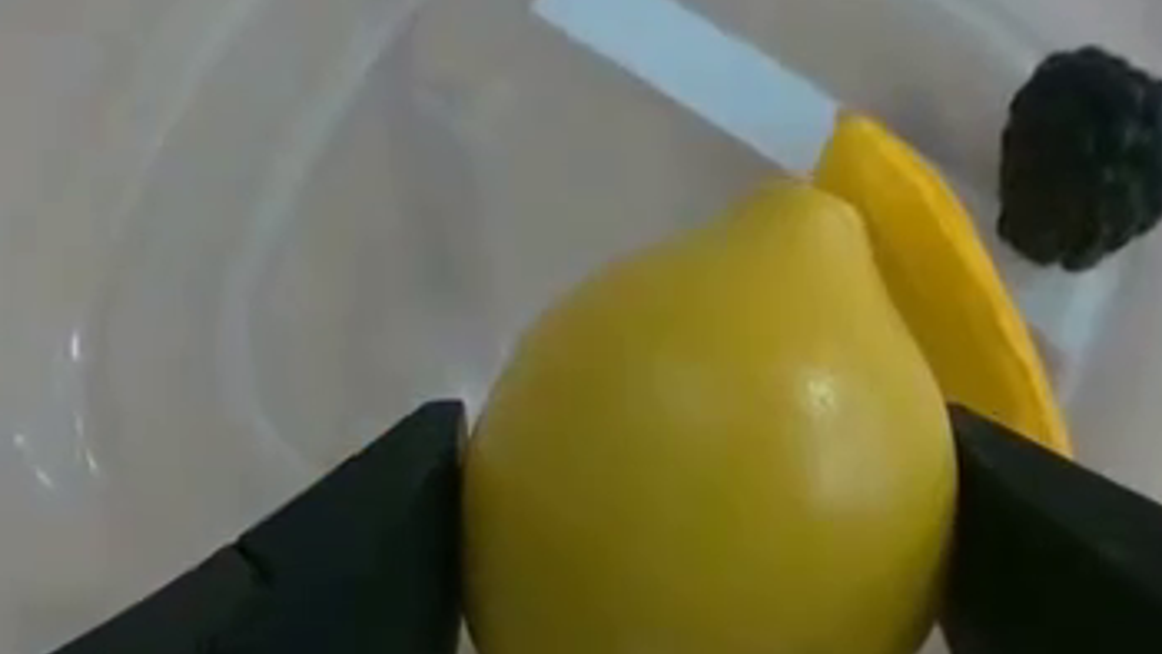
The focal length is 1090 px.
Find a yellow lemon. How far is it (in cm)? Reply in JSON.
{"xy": [702, 499], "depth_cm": 8.1}
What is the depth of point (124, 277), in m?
0.145
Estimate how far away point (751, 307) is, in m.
0.087
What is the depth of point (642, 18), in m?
0.152
